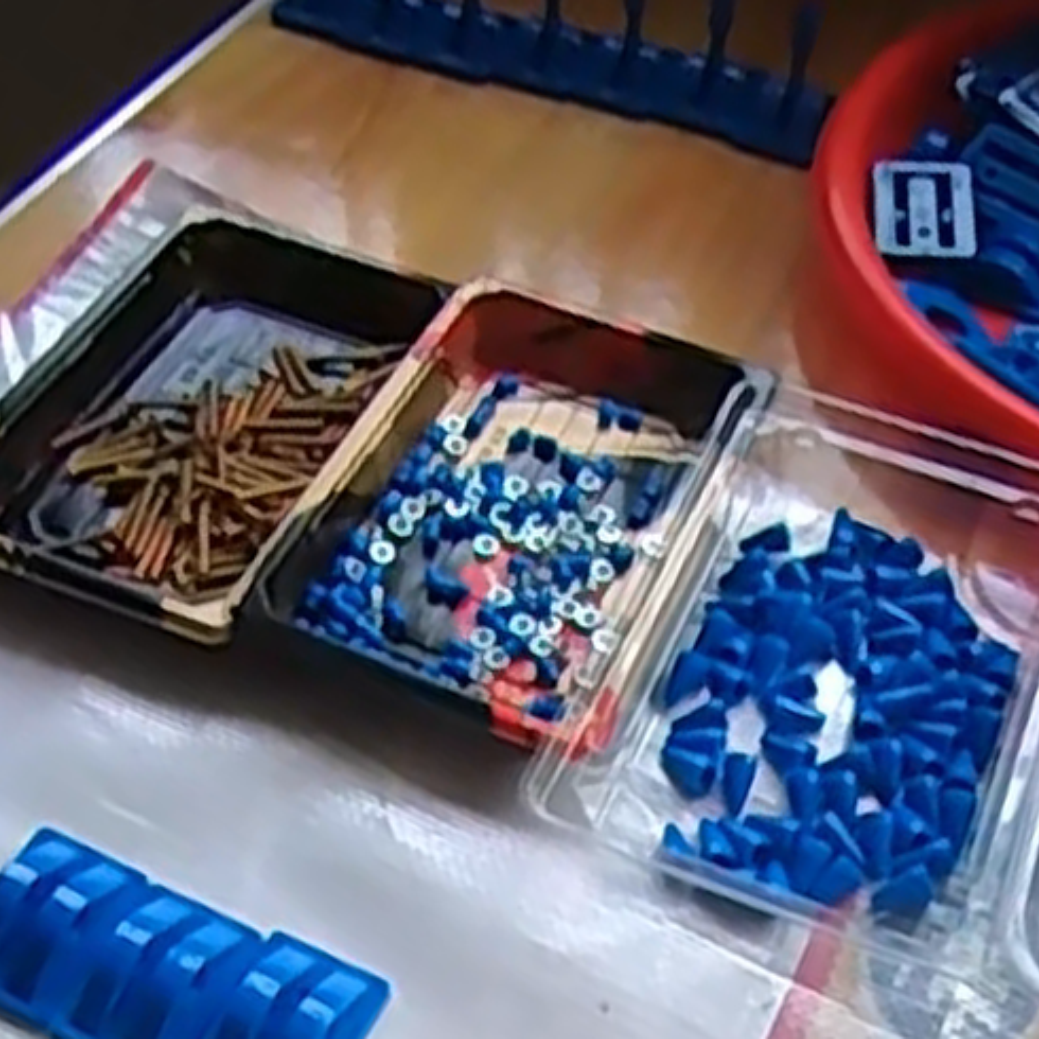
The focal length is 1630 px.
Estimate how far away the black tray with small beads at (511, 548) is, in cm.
48.8
